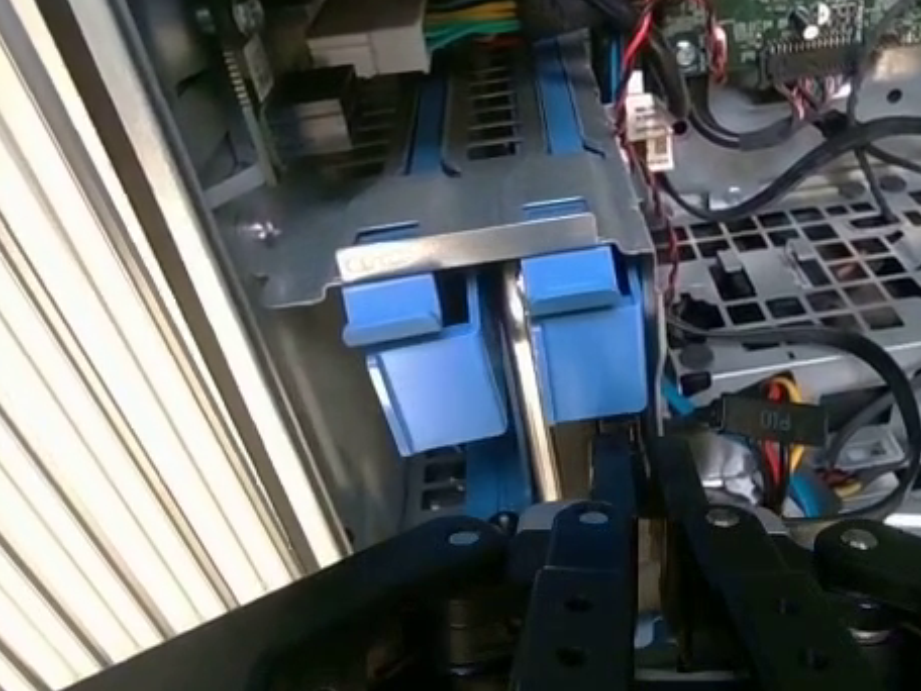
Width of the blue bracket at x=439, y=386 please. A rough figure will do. roughly 0.02 m
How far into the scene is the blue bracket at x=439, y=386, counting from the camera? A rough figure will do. roughly 0.15 m
